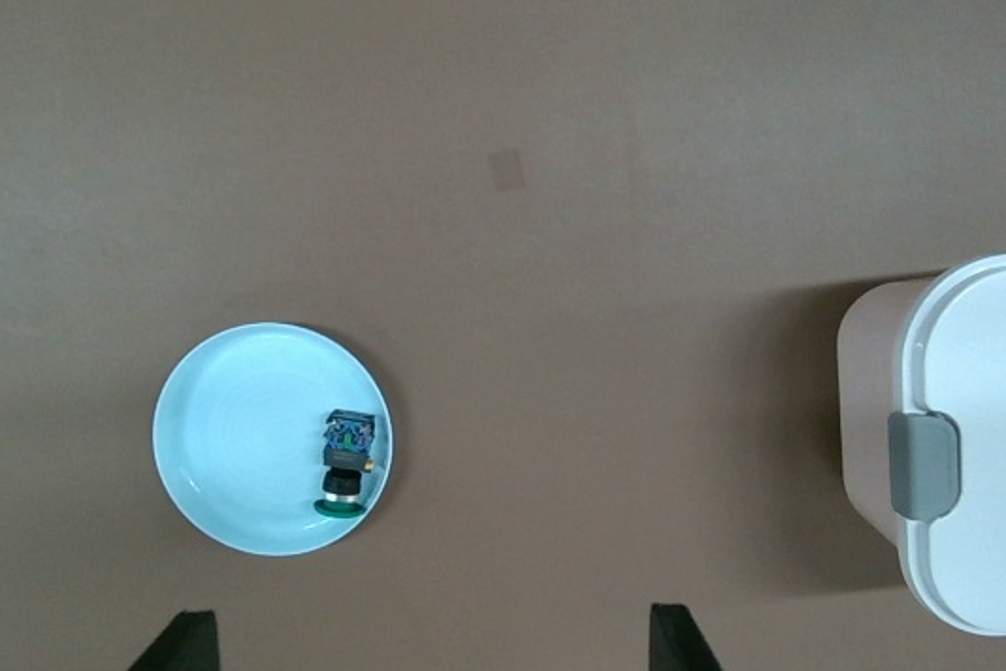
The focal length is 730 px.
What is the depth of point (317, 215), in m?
0.560
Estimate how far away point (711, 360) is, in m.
0.578
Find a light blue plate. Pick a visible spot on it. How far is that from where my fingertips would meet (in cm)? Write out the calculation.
Where the fingertips would meet: pixel (438, 620), depth ≈ 16.4 cm
Light blue plate: pixel (245, 402), depth ≈ 57.5 cm
Forward = object depth - fingertip depth = 57.5 - 16.4 = 41.1 cm
Right of the fingertips ≈ -17.8 cm
Down from the fingertips ≈ -1.6 cm
Straight-line distance = √(forward² + right² + down²) = √(41.1² + (-17.8)² + (-1.6)²) = 44.8 cm
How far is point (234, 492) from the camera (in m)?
0.585
